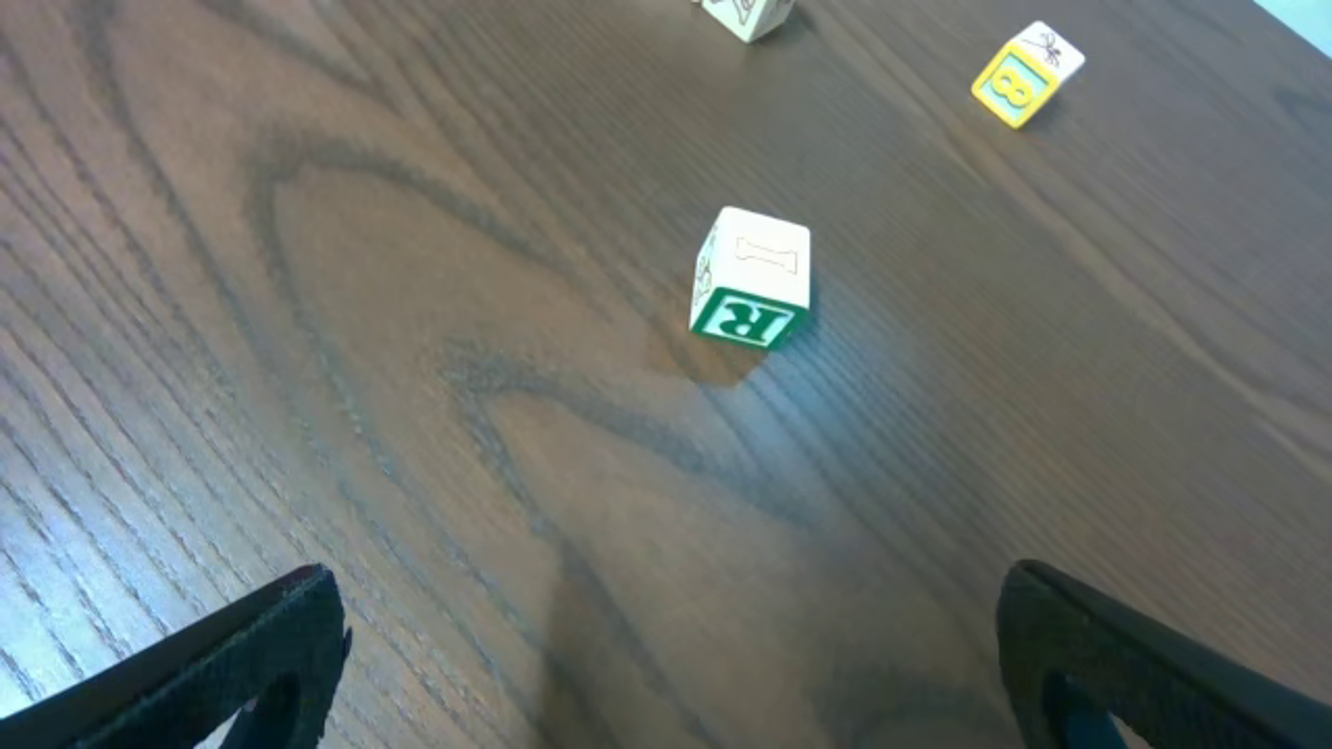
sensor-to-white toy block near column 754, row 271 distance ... 8 in
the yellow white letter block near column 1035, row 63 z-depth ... 12 in
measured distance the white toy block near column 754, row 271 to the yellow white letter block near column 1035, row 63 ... 8 in
